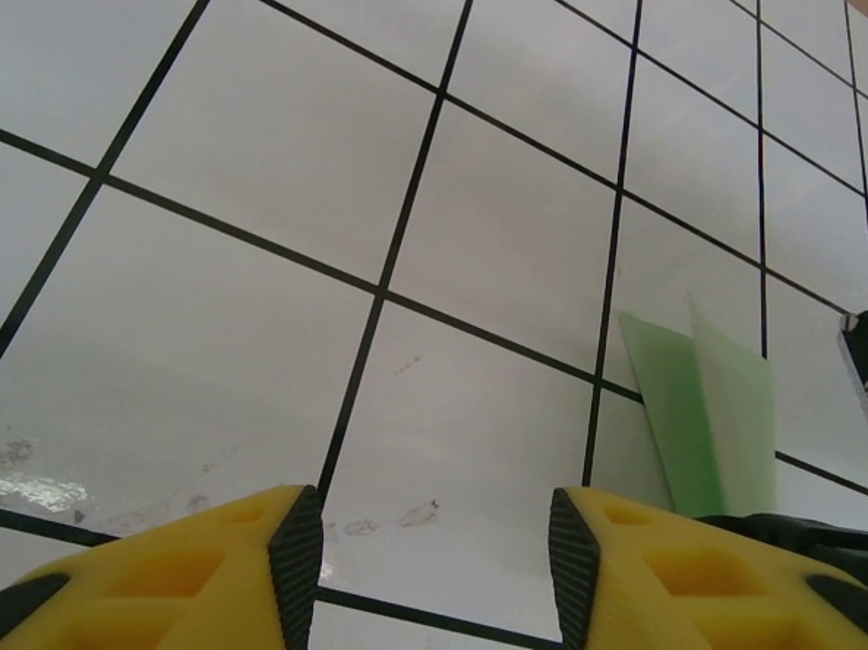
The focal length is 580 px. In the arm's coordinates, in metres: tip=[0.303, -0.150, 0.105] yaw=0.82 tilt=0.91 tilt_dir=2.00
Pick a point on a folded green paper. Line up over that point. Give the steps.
Folded green paper: at (701, 409)
Spot straight below the gripper: (292, 515)
Offset right in the picture: about 0.181 m
Offset up in the picture: about 0.047 m
Picture right, in the arm's axes = (cos(yaw), sin(yaw)) = (cos(0.82), sin(0.82)) = (0.682, 0.731)
Picture up, in the arm's axes = (-sin(yaw), cos(yaw)) = (-0.731, 0.682)
Move = offset right * picture right + offset up * picture up = 0.181 * (0.682, 0.731) + 0.047 * (-0.731, 0.682) = (0.089, 0.164) m
Target = tip + move = (0.303, -0.150) + (0.089, 0.164) = (0.392, 0.014) m
Distance to move = sqrt(0.089^2 + 0.164^2) = 0.187 m
Lined up before the move (within 0.02 m)? 0.187 >= 0.02, so no
